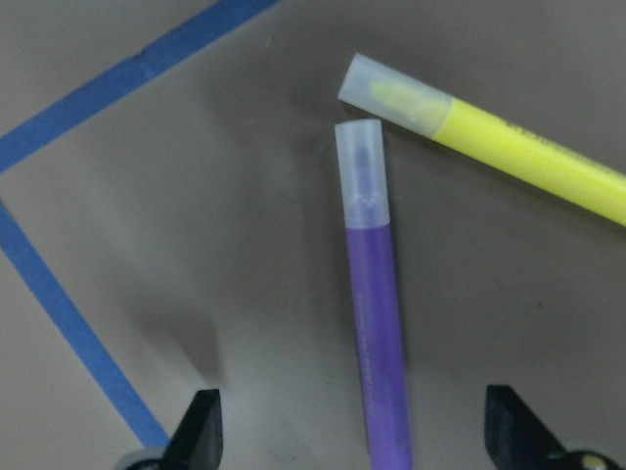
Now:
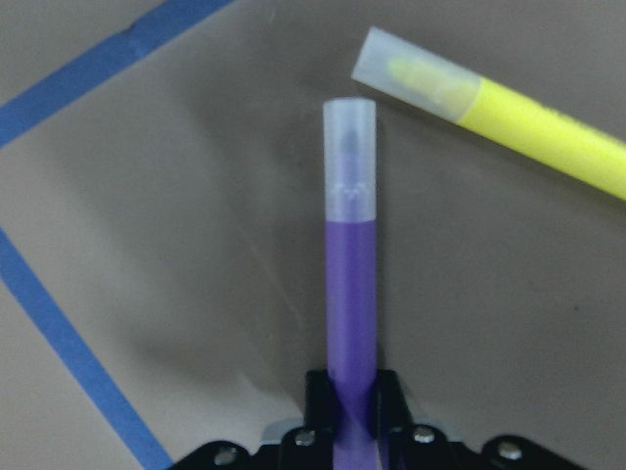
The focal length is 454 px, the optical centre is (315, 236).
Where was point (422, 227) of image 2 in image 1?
[401, 232]
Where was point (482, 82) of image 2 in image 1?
[453, 103]
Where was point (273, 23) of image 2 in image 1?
[268, 50]
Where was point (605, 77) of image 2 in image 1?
[566, 98]
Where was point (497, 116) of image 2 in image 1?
[467, 132]
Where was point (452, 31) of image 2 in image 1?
[428, 57]
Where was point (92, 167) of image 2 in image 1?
[105, 176]
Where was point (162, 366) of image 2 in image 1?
[166, 357]
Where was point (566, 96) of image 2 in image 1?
[531, 115]
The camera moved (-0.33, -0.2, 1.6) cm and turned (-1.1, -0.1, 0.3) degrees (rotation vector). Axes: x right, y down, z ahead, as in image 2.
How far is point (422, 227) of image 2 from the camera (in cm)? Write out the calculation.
Same point in image 1: (401, 232)
Lens distortion: small
Without the rotation = (401, 232) rotated by (1.1, 0.1, -0.3) degrees = (402, 223)
Shift in x = 402 - 422 = -20 px
Pixels from centre = 402 - 315 = 87 px
Depth = (focal length * move right - pixels from centre * move ahead) / shift = (454 * (-0.33) - 87 * 1.6) / (-20) = (-149.82 - 139.2) / (-20) = -289.02 / (-20) = 14.5 cm
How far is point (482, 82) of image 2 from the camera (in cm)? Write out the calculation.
Same point in image 1: (453, 103)
Lens distortion: small
Without the rotation = (453, 103) rotated by (1.1, 0.1, -0.3) degrees = (454, 93)
Shift in x = 454 - 482 = -28 px
Pixels from centre = 454 - 315 = 139 px
Depth = (focal length * move right - pixels from centre * move ahead) / shift = (454 * (-0.33) - 139 * 1.6) / (-28) = (-149.82 - 222.4) / (-28) = -372.22 / (-28) = 13.3 cm
